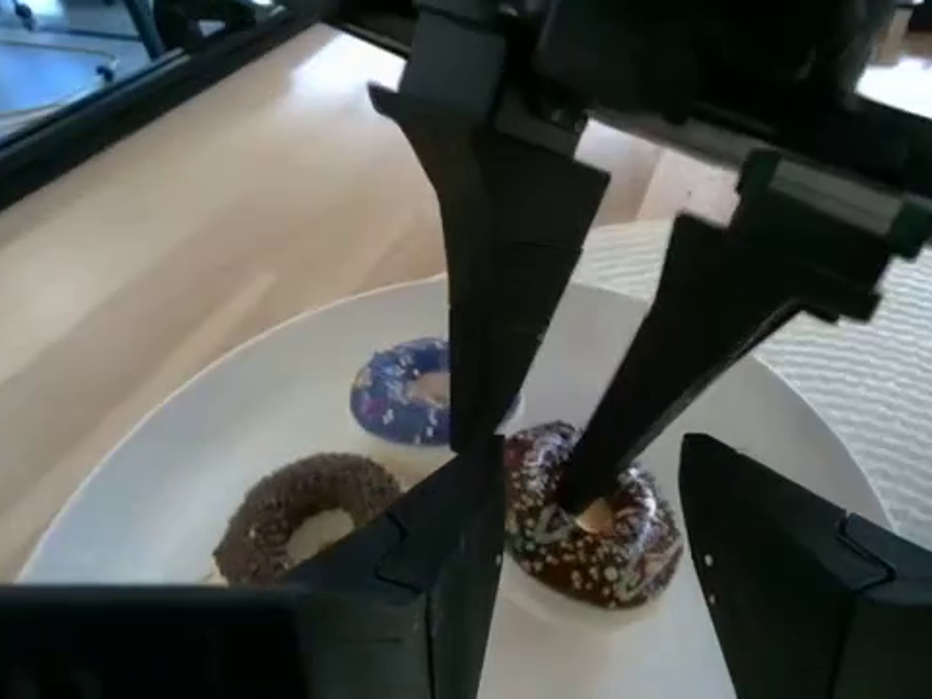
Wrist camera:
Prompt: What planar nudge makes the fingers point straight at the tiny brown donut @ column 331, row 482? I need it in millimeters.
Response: left 59 millimetres; down 22 millimetres

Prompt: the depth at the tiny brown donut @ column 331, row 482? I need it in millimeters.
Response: 147 millimetres

